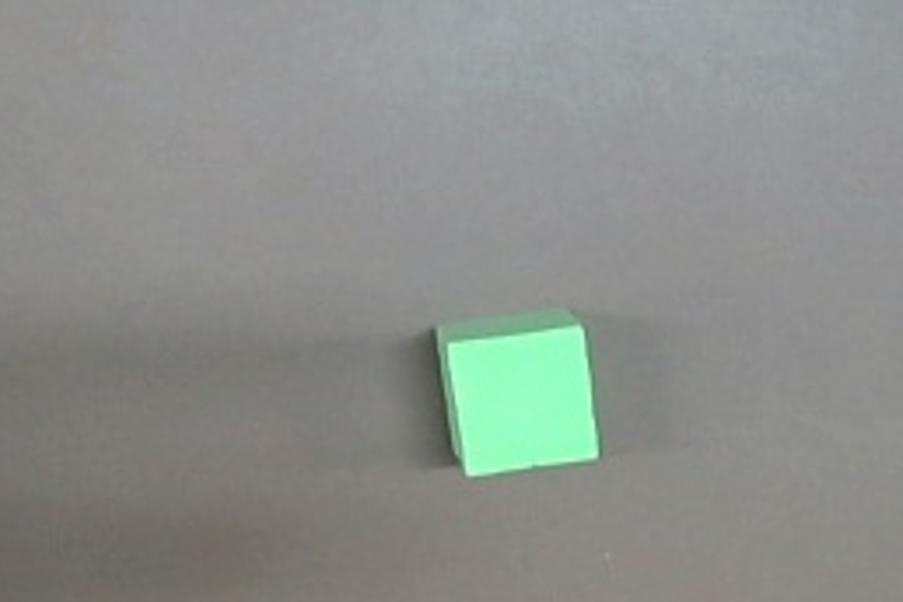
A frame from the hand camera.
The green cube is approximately 2.4 in in width.
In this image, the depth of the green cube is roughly 22.7 in.
